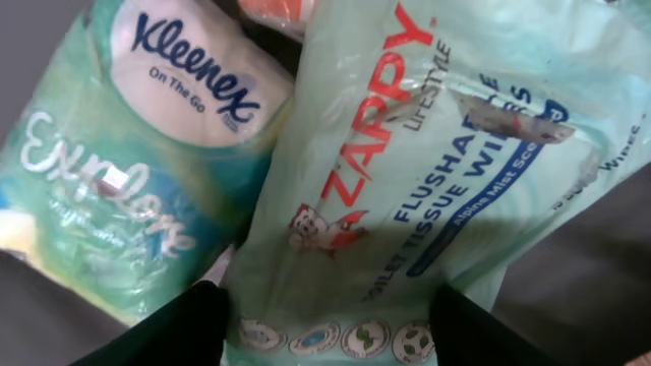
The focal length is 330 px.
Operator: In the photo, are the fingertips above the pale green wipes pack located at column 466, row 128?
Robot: no
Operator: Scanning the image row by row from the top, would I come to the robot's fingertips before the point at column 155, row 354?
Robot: yes
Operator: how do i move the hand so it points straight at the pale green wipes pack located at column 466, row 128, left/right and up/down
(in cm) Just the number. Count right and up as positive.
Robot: (+2.5, +5.6)
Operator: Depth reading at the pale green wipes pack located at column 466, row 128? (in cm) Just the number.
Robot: 5.7
